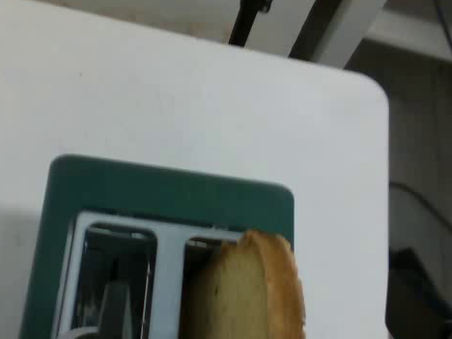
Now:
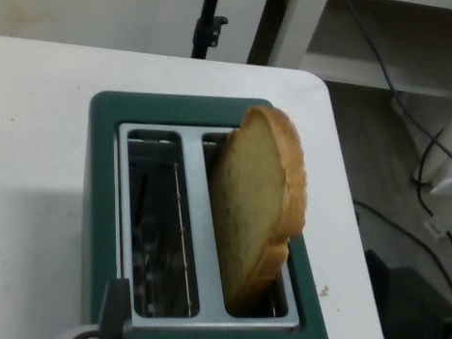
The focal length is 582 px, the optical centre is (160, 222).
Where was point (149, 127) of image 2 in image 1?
[117, 220]
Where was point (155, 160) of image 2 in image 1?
[127, 251]
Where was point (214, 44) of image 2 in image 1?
[266, 10]
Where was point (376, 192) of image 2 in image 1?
[430, 179]
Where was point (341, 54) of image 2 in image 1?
[421, 18]
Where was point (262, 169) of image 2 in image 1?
[249, 332]
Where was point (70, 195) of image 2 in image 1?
hidden
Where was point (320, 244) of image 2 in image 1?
[338, 320]
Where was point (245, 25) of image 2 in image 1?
out of view
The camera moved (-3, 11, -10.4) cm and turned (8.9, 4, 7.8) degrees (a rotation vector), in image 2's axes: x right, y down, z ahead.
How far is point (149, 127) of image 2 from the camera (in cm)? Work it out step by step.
Same point in image 1: (117, 220)
Lens distortion: small
Corrected for the turn = (117, 220) rotated by (-8.9, -4, -7.8) degrees = (81, 320)
Shift in y = 320 - 127 = 193 px
Pixels from centre = 320 - 222 = 98 px
Depth = (focal length * move down - pixels from centre * move ahead) / shift = (582 * 11 - 98 * (-10.4)) / 193 = (6402 - (-1019.2)) / 193 = 7421.2 / 193 = 38.5 cm
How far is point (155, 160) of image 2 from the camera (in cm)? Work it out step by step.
Same point in image 1: (127, 251)
Lens distortion: small
Corrected for the turn = (127, 251) rotated by (-8.9, -4, -7.8) degrees = (96, 351)
Shift in y = 351 - 160 = 191 px
Pixels from centre = 351 - 222 = 129 px
Depth = (focal length * move down - pixels from centre * move ahead) / shift = (582 * 11 - 129 * (-10.4)) / 191 = (6402 - (-1341.6)) / 191 = 7743.6 / 191 = 40.5 cm
